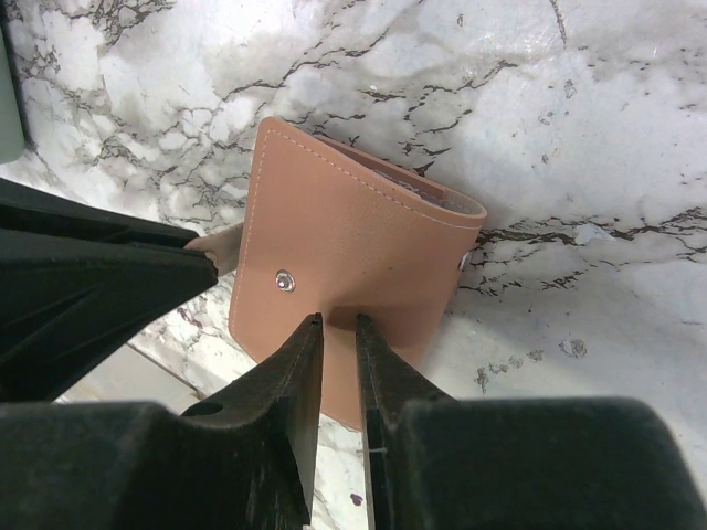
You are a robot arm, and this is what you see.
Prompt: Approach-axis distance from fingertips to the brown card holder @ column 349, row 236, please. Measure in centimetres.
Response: 1.3 centimetres.

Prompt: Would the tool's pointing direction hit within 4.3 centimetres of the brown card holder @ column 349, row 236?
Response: Yes.

